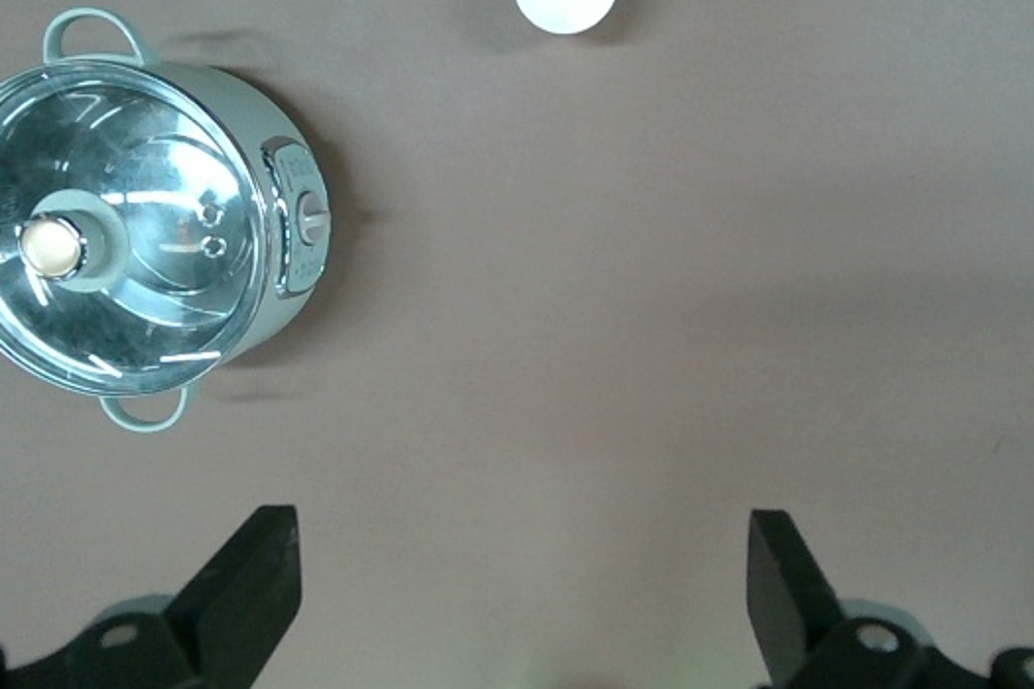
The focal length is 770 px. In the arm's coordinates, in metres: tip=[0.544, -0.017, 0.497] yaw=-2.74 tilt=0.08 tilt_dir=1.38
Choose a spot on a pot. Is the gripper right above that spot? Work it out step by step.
Pot: at (73, 272)
Where the gripper would land: (584, 246)
Error right in the image: about -0.323 m
Error up in the image: about 0.013 m, ignoring height (the point only appears below the landing spot because of the viewpoint)
Image right, in the arm's axes = (cos(yaw), sin(yaw)) = (cos(-2.74), sin(-2.74)) = (-0.920, -0.391)
Image up, in the arm's axes = (-sin(yaw), cos(yaw)) = (0.391, -0.920)
Move = error right * image right + error up * image up = -0.323 * (-0.920, -0.391) + 0.013 * (0.391, -0.920) = (0.302, 0.114) m
Target = tip + move = (0.544, -0.017) + (0.302, 0.114) = (0.846, 0.097) m
Distance to move = sqrt(0.302^2 + 0.114^2) = 0.323 m
Lined up (within 0.02 m)? 0.323 >= 0.02, so no
